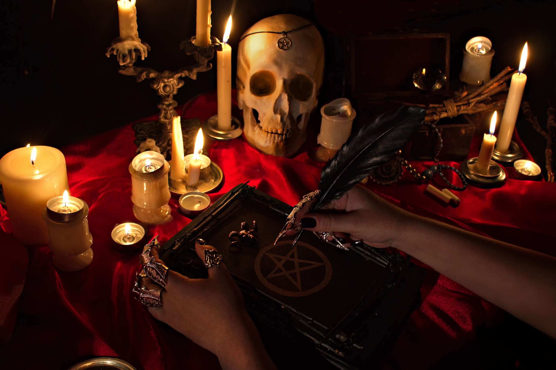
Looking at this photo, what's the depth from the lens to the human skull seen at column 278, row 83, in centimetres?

About 108.4 cm.

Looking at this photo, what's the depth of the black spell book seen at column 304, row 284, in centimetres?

About 86.4 cm.

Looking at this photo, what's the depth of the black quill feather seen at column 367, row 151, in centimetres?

About 86.7 cm.

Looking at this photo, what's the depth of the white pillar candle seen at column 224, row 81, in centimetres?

About 112.3 cm.

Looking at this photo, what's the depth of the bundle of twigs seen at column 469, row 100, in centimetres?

About 112.5 cm.

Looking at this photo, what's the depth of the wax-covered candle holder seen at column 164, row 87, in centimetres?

About 102.1 cm.

